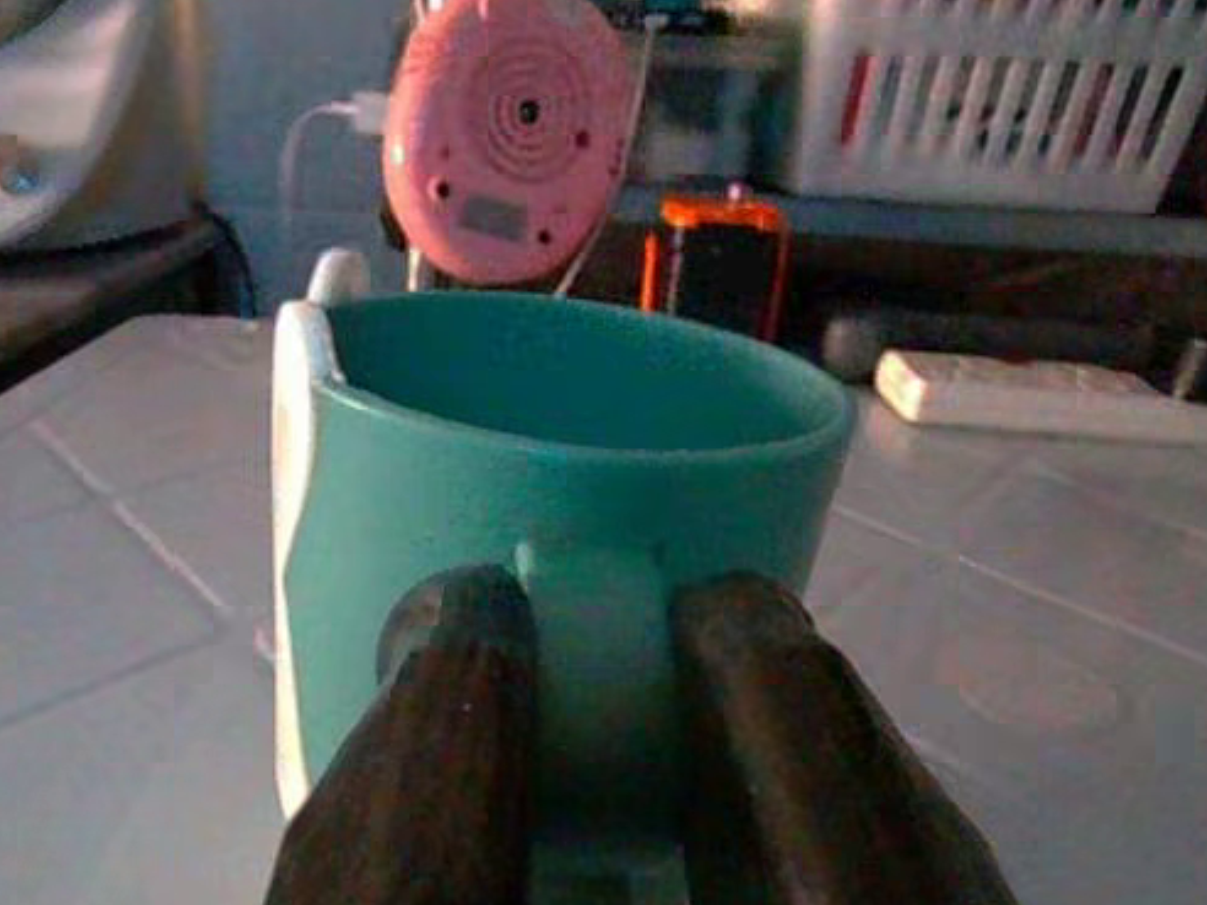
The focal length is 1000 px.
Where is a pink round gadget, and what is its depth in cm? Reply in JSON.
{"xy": [536, 126], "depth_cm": 50.9}
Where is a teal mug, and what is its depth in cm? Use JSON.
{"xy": [560, 518], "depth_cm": 10.4}
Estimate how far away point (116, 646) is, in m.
0.255
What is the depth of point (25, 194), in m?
0.632
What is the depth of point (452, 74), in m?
0.488
